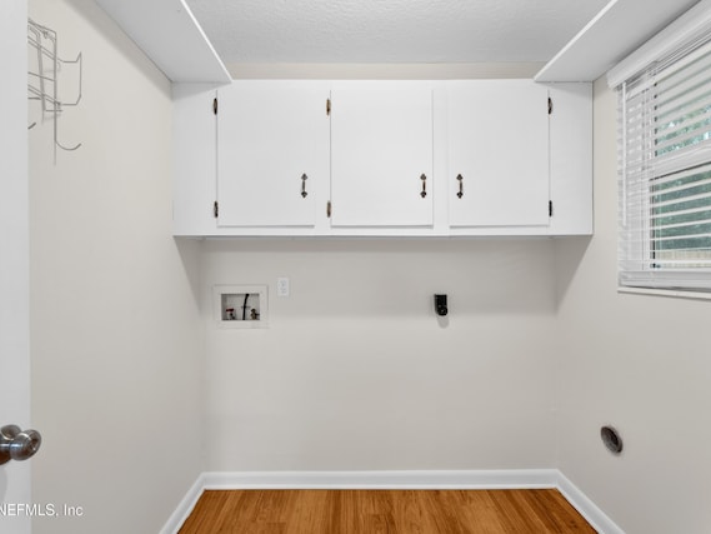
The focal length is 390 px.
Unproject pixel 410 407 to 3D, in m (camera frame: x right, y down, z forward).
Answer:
(0.33, 0.83, 2.34)

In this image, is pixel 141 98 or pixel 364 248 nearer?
pixel 141 98

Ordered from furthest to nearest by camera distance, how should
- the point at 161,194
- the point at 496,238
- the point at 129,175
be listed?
the point at 496,238 > the point at 161,194 > the point at 129,175

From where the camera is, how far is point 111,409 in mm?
1425

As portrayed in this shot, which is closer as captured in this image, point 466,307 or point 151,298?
point 151,298

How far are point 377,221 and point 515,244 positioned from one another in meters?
0.91

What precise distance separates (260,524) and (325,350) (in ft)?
3.06

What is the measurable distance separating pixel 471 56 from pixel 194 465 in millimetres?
2779

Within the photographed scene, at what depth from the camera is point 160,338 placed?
180cm

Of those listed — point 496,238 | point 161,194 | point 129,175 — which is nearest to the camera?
point 129,175

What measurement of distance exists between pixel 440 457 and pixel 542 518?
57cm

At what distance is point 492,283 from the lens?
92.8 inches

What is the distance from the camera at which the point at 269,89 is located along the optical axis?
1982mm

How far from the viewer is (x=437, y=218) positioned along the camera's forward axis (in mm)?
2025

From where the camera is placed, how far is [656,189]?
1.70 meters

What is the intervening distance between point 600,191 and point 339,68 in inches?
61.9

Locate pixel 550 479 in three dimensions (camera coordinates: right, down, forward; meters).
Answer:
(1.15, 1.25, 2.34)

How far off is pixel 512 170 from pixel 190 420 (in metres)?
2.18

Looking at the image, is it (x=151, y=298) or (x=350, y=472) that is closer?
(x=151, y=298)

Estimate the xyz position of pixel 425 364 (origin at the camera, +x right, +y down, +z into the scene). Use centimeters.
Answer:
(42, 58, 235)

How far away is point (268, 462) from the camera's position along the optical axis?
2313mm

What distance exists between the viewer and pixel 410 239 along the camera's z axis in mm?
2319

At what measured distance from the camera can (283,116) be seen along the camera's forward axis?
6.53 ft
